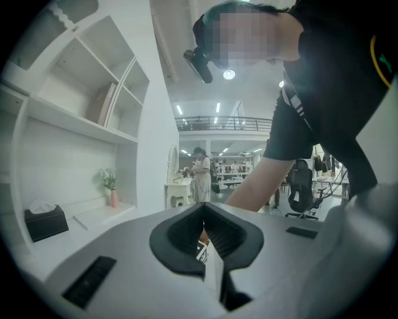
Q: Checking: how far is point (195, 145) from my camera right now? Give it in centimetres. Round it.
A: 491 cm
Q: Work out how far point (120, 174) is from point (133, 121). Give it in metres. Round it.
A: 0.47 m
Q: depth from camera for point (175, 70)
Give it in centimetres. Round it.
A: 373 cm
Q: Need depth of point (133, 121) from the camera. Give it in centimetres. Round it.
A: 68 cm
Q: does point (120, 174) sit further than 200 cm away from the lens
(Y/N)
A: N
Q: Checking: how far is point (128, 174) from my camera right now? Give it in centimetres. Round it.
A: 65 cm
